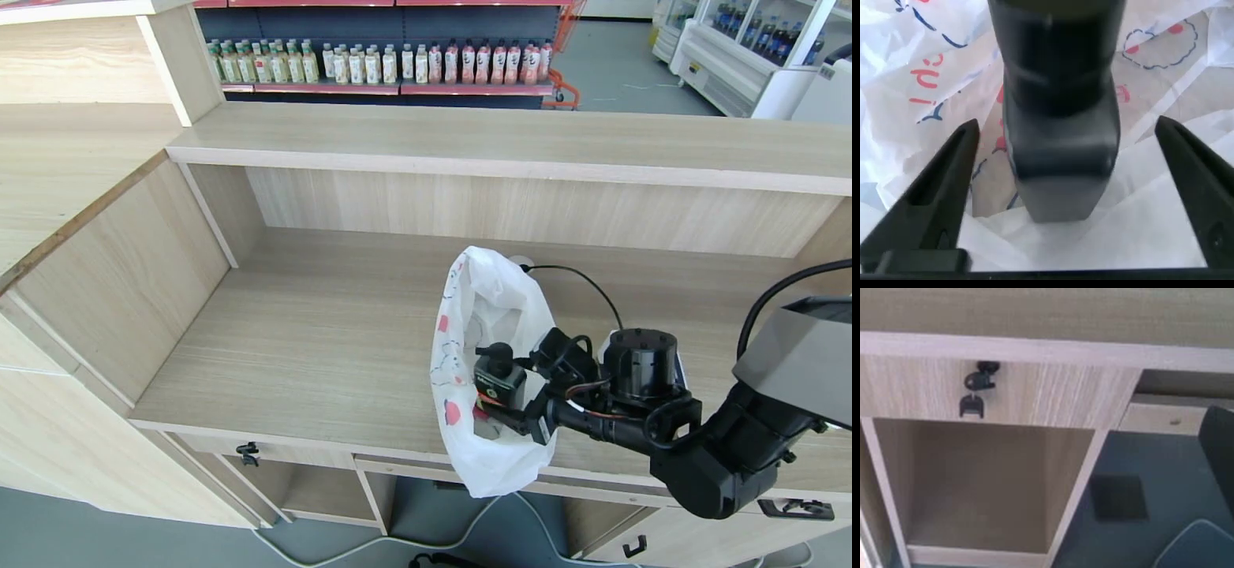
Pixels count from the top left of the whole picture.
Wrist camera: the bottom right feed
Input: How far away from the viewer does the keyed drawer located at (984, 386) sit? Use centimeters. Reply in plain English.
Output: The keyed drawer located at (984, 386) lies at roughly 47.0 centimeters from the camera.
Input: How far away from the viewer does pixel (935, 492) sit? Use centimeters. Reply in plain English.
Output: Pixel (935, 492) lies at roughly 98.0 centimeters from the camera.
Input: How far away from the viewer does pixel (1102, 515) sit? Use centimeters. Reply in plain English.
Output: Pixel (1102, 515) lies at roughly 113.6 centimeters from the camera.
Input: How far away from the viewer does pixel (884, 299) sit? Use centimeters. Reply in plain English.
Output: Pixel (884, 299) lies at roughly 44.1 centimeters from the camera.
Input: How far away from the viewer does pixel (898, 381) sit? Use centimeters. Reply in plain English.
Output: Pixel (898, 381) lies at roughly 49.1 centimeters from the camera.
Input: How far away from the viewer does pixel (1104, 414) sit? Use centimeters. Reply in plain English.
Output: Pixel (1104, 414) lies at roughly 55.7 centimeters from the camera.
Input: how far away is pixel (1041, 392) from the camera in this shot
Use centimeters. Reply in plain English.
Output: From the lens, pixel (1041, 392) is about 52.1 centimeters away.
